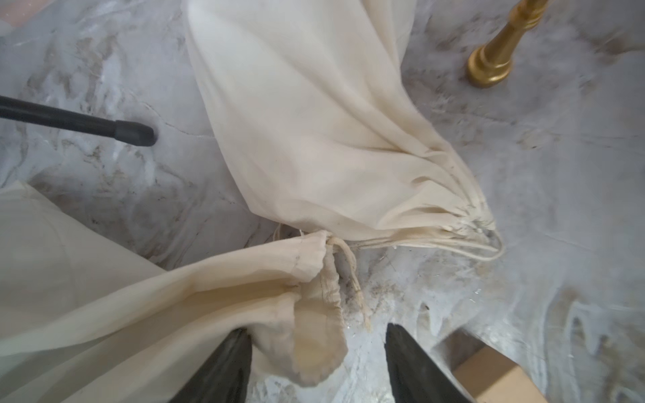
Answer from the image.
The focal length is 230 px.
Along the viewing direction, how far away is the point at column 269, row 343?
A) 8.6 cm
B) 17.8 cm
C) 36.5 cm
A
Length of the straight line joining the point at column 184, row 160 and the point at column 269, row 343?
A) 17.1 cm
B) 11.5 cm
A
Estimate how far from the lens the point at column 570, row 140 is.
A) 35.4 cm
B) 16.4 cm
B
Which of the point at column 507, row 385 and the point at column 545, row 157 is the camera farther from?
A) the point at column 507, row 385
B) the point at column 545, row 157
B
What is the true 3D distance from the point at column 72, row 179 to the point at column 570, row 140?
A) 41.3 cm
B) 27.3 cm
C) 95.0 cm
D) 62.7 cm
A
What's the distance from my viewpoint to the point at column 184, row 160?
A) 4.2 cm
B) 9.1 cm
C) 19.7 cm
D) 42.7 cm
C
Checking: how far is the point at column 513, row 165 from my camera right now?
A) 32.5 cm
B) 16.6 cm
B
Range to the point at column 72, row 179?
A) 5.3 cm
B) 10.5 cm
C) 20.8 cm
C
